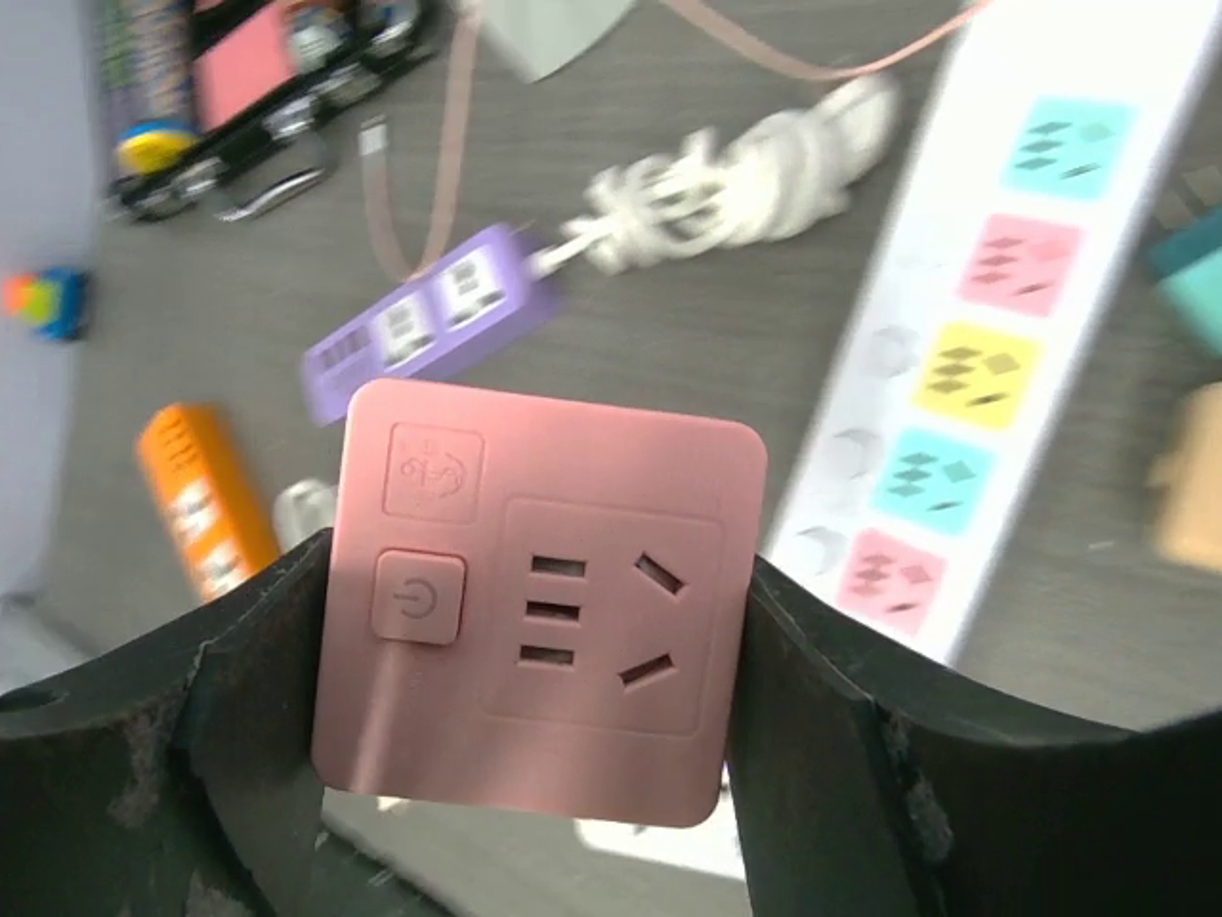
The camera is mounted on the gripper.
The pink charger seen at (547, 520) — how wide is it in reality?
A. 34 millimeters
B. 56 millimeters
B

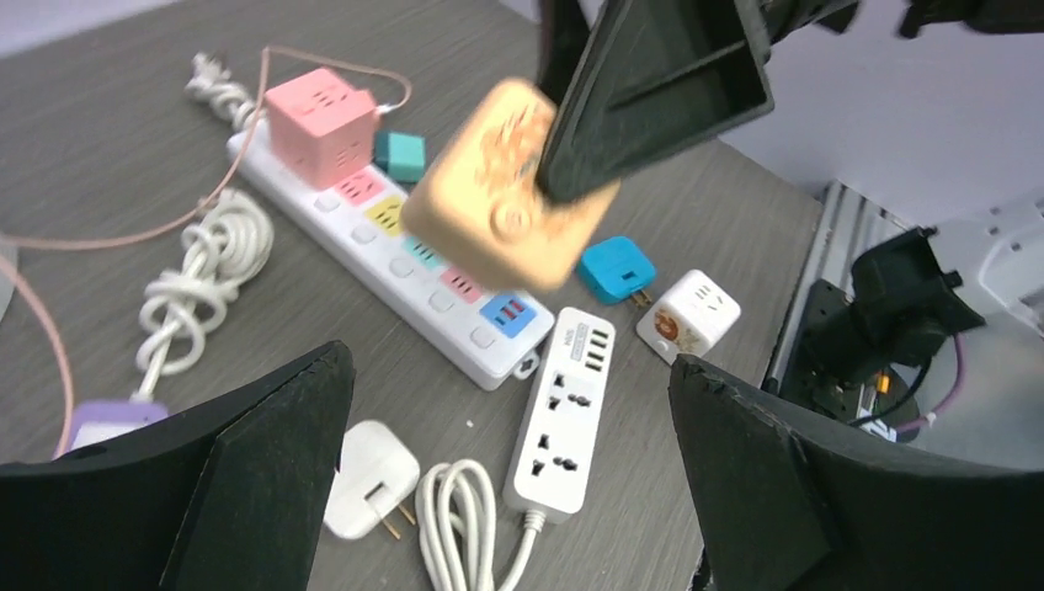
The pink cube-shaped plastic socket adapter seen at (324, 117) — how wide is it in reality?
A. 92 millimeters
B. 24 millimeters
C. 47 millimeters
A

